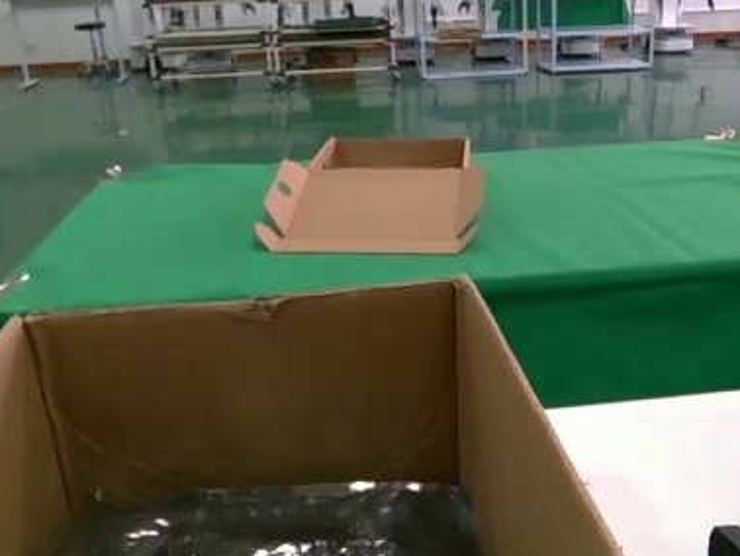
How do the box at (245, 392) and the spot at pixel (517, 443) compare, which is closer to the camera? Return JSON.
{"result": "spot at pixel (517, 443)"}
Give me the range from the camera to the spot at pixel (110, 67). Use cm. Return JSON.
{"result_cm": 704.4}
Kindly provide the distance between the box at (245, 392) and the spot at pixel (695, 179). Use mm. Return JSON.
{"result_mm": 974}
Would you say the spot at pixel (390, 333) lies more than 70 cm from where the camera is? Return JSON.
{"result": false}
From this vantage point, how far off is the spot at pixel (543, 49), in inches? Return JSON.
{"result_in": 263.9}
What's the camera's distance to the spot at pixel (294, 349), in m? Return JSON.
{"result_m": 0.437}
